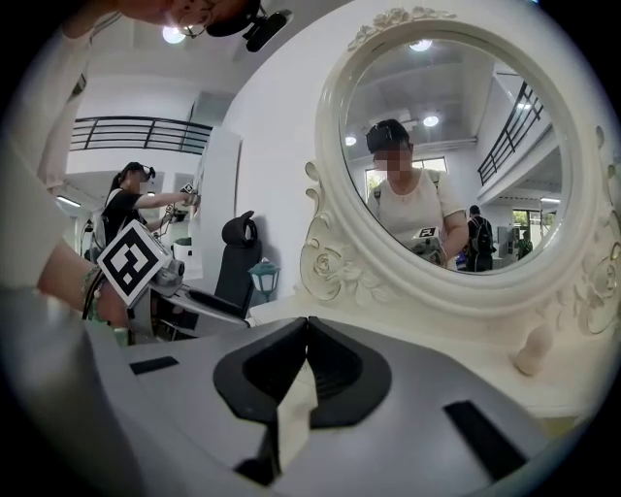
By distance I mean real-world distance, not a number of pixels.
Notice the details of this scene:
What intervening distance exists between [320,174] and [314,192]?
1.66 inches

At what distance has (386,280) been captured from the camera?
0.727ft

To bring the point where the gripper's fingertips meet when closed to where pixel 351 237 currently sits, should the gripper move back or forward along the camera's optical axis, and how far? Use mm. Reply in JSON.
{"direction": "forward", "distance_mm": 143}

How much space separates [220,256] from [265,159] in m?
0.719

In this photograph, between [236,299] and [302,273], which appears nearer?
[302,273]

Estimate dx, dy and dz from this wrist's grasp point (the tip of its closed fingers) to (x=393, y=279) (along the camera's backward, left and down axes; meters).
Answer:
(-0.097, -0.132, -0.002)

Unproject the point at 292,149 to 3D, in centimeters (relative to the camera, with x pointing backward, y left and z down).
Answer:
(-52.8, 7.6, -38.9)

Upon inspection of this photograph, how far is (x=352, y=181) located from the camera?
0.863 feet

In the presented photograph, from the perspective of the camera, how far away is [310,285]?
32.9 centimetres

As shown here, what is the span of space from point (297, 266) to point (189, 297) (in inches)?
15.28

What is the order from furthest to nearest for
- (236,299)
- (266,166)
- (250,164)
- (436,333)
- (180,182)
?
(180,182) → (250,164) → (266,166) → (236,299) → (436,333)

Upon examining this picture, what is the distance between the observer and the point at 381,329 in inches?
8.52

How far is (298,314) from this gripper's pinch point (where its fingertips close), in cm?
19.7

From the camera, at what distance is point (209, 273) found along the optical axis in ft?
2.924

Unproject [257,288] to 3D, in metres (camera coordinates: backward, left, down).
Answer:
(-0.357, 0.138, 0.110)

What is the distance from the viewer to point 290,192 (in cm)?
54.0

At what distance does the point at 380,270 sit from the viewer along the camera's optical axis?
0.218 metres

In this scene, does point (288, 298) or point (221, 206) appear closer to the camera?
point (288, 298)

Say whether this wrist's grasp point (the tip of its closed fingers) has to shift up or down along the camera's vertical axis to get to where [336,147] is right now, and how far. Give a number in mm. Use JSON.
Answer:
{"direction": "up", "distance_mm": 262}

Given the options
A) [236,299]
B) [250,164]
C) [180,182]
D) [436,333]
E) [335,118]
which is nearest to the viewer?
[436,333]

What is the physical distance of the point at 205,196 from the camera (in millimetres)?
868

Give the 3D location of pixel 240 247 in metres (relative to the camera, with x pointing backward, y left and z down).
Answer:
(-0.677, 0.349, 0.005)

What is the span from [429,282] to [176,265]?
0.346 metres

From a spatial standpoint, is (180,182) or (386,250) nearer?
(386,250)

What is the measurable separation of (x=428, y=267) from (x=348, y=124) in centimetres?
33.9

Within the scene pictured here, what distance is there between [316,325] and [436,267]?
18.7 centimetres

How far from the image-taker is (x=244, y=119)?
109.1 centimetres
